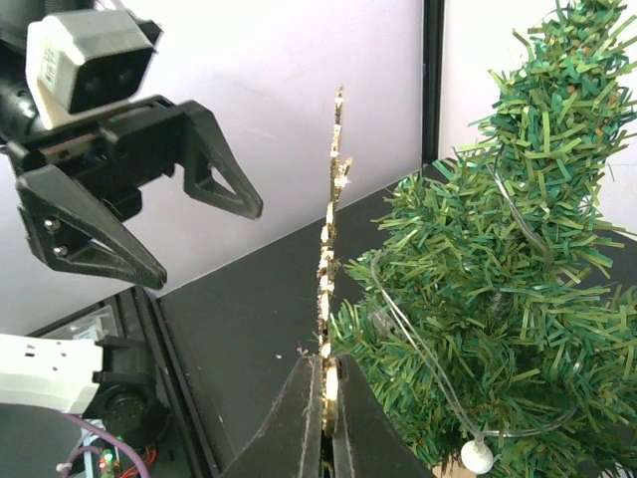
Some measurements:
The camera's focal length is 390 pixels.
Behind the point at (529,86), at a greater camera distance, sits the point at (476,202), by 1.9in.
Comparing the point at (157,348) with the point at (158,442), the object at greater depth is the point at (157,348).
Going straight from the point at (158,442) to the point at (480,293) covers 18.4in.
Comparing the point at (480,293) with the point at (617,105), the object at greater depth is the point at (480,293).
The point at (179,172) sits 27.2in from the camera.
